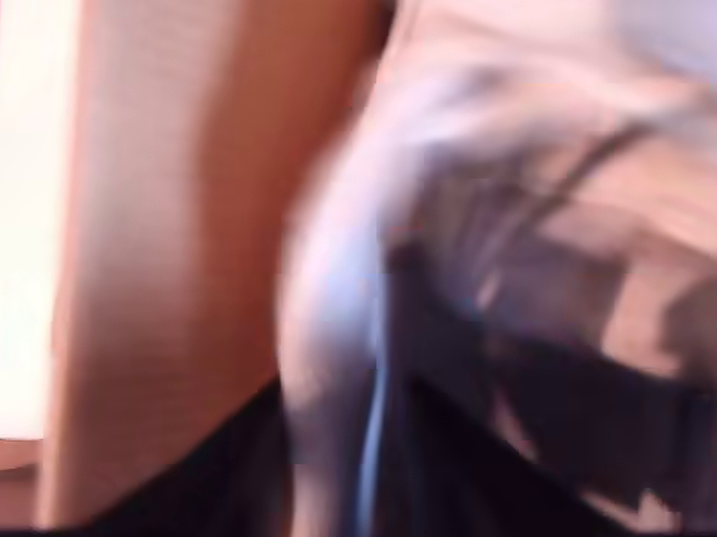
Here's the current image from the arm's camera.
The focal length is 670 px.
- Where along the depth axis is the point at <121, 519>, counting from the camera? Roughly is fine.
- Approximately 8cm.
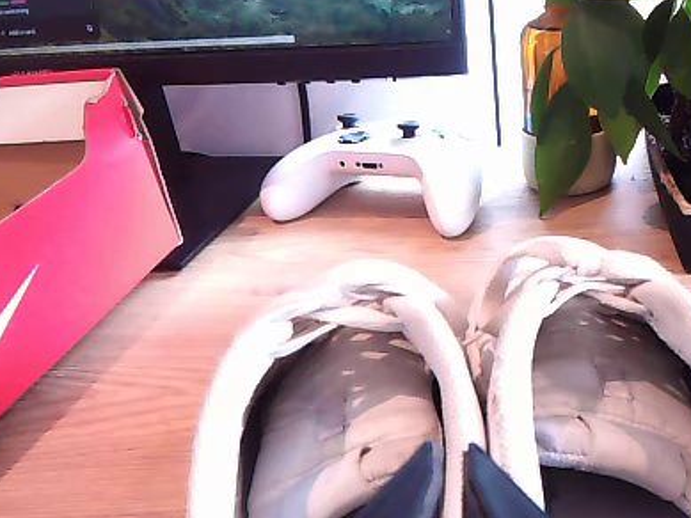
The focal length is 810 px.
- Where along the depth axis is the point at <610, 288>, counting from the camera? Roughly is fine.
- Approximately 25cm.
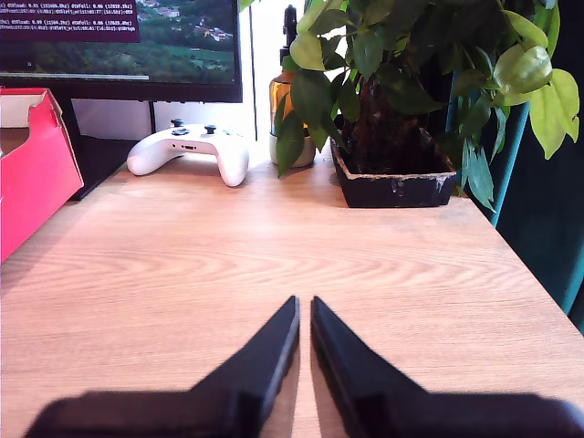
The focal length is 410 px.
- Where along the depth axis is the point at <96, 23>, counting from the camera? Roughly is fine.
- Approximately 42cm.
